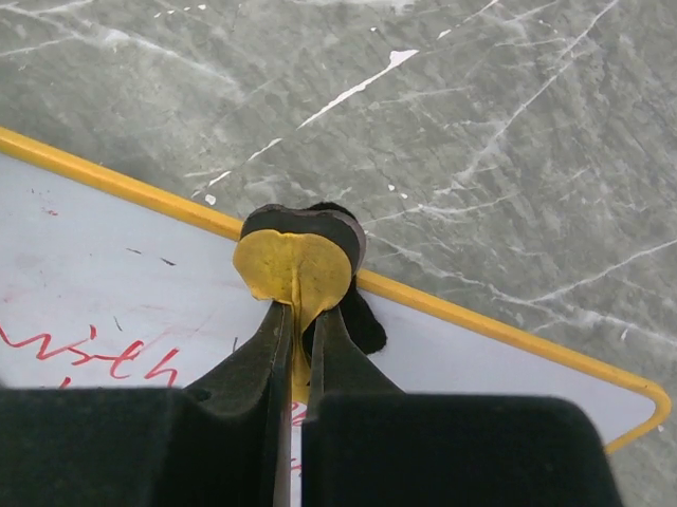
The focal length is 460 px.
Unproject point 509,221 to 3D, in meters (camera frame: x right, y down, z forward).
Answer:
(0.122, -0.023, 0.332)

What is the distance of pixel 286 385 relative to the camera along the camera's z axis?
0.078 meters

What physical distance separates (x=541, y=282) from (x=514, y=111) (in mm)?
125

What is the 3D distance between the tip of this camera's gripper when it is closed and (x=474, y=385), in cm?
9.0

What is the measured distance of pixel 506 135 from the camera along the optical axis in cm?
33.2

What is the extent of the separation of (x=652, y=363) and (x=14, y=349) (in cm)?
40.7

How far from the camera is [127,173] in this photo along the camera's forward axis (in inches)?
11.45

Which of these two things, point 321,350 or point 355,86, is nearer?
point 321,350

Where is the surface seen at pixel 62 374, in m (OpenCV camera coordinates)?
(-0.120, 0.053, 0.195)

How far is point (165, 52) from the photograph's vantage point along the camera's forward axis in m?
0.295

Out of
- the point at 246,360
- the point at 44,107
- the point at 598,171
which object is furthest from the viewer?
the point at 598,171

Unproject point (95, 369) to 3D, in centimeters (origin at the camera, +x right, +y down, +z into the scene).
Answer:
(-10.4, 5.0, 19.4)

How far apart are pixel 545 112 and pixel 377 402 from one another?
357 mm

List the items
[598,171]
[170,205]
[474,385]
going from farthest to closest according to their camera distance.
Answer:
[598,171] → [474,385] → [170,205]

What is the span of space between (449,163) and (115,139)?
224mm

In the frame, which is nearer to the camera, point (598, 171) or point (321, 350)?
point (321, 350)

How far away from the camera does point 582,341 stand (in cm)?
34.0

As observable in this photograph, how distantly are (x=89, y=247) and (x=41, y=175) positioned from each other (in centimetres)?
2.8

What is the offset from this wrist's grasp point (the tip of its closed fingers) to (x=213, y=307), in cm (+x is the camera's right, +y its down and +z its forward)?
(-3.8, 0.3, 2.3)

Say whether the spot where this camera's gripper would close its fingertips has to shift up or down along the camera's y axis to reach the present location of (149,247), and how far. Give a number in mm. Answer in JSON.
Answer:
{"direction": "up", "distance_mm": 20}

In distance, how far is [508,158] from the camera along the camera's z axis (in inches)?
13.06

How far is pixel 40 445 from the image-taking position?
0.030 m

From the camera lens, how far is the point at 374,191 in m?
0.316

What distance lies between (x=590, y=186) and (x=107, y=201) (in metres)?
0.329

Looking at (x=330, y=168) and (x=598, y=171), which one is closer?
(x=330, y=168)

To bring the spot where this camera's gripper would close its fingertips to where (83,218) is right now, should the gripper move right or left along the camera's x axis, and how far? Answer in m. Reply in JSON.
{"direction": "left", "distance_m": 0.074}

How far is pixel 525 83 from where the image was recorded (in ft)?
1.097
